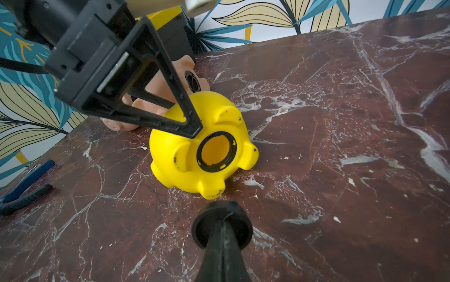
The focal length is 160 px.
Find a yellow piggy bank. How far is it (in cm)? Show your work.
Pixel: (193, 165)
Opposite edges: (162, 183), (241, 113)
Apparent size = √((241 - 162)² + (183 - 113)²) = 106 px
Physical size ≈ 10.8 cm
Depth = focal length · physical size / apparent size = 160 · 10.8 / 106 = 16.3 cm
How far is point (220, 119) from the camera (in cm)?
14.5
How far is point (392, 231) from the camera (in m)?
0.127
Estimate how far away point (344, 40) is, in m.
0.317
